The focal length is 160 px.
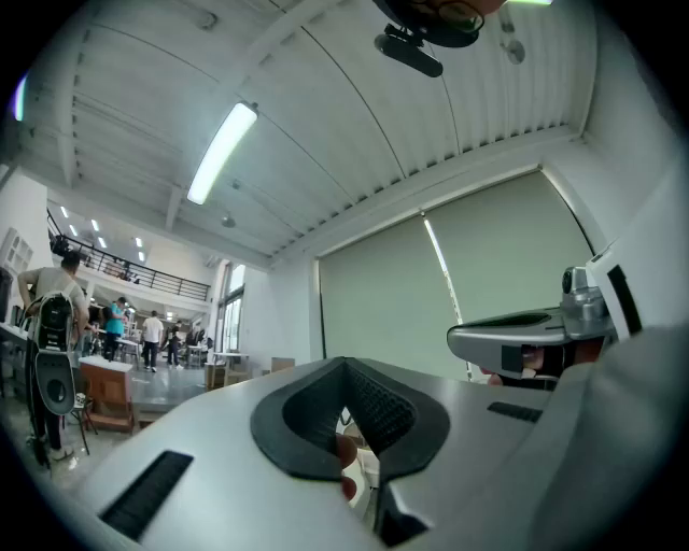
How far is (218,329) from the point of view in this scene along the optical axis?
5.266 metres

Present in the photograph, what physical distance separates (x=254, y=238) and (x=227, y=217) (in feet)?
3.174

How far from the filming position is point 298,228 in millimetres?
2458

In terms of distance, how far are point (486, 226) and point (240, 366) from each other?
15.529 feet

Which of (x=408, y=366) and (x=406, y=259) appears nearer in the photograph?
(x=408, y=366)

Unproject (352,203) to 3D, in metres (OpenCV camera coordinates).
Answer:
(0.126, -1.003, 2.103)

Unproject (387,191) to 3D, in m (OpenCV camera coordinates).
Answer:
(0.549, -1.088, 1.869)

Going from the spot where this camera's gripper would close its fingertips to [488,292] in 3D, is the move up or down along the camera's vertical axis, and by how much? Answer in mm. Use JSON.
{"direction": "down", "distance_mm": 89}

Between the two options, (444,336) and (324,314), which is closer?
(444,336)

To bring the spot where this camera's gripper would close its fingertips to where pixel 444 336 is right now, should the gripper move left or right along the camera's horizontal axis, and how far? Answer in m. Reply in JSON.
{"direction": "right", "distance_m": 0.987}

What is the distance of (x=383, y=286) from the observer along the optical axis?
1933mm

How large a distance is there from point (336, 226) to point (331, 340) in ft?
5.302

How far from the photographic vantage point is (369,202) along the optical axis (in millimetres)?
1989

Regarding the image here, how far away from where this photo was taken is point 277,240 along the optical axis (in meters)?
2.667

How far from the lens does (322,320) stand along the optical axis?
2.376 meters

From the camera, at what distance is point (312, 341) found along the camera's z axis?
211.1cm

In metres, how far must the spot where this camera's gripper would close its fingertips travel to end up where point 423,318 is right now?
1.723

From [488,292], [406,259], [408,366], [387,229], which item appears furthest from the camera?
[387,229]

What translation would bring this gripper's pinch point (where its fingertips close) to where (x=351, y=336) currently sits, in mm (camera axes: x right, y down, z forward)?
(97, 709, 1915)

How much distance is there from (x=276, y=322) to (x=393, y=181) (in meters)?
2.789

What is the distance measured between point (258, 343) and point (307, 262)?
1897mm

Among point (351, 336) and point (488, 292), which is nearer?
point (488, 292)

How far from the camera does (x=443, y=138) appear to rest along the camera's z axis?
3.995 feet

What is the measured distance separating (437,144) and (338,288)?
2172mm

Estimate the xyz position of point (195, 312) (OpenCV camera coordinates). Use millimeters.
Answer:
(-6368, 1524, 5503)

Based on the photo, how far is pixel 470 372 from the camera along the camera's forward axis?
3.863 ft

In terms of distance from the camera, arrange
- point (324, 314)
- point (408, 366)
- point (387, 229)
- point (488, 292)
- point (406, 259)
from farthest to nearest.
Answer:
point (324, 314)
point (387, 229)
point (406, 259)
point (408, 366)
point (488, 292)
